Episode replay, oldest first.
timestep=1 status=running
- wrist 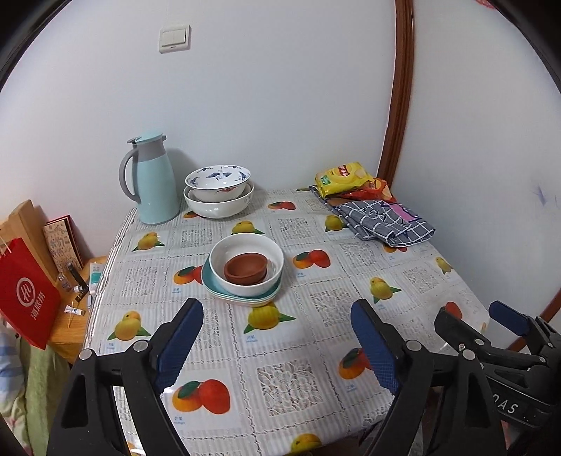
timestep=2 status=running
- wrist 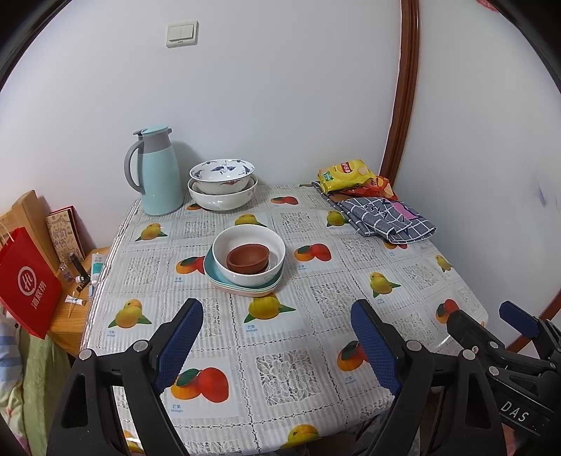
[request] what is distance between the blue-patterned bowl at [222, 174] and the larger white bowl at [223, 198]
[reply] Around 16.5 cm
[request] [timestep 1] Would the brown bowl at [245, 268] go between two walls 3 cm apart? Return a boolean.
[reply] False
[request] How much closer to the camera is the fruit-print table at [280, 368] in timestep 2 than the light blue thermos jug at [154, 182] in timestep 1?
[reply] 19.4 cm
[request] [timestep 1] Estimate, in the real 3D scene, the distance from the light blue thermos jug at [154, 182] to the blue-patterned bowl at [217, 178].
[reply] Around 20.7 cm
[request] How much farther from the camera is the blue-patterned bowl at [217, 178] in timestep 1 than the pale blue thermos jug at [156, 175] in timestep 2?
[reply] 15.2 cm
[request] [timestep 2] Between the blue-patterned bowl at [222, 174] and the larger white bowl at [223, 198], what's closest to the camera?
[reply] The larger white bowl
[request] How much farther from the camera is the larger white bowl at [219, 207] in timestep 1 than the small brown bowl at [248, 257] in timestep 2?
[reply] 14.3 cm
